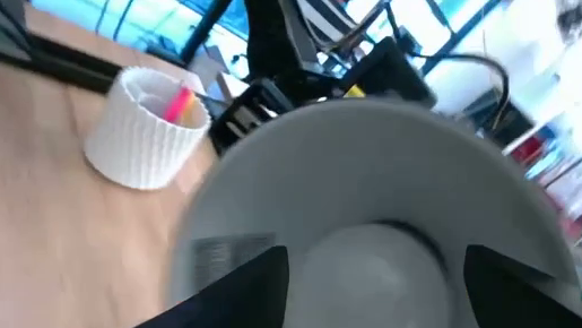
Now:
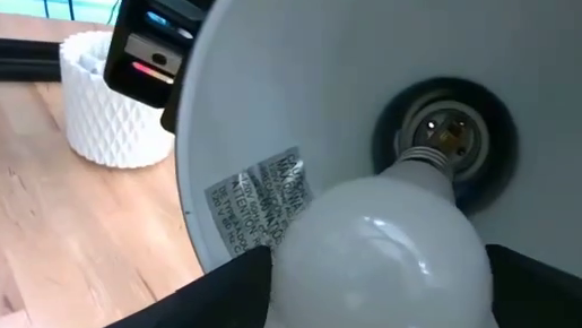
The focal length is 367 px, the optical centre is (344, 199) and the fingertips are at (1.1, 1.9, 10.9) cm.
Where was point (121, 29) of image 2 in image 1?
[238, 102]
